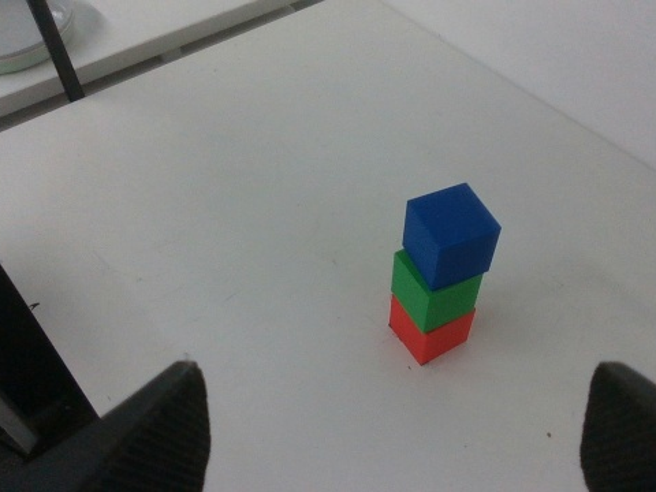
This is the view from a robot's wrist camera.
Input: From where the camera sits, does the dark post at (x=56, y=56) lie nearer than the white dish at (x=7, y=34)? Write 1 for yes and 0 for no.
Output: 1
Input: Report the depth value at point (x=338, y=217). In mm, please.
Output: around 630 mm
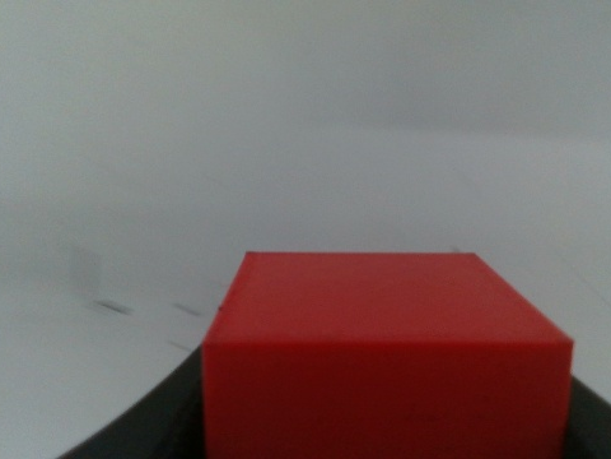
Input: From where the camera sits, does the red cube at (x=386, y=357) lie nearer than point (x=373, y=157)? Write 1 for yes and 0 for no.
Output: 1
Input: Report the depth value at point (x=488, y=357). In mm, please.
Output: around 93 mm
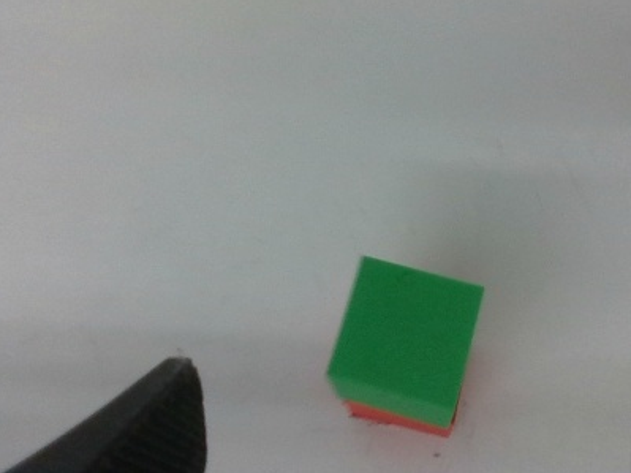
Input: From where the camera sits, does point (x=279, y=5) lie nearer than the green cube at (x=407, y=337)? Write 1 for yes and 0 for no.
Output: 0
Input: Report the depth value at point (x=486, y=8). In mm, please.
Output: around 440 mm
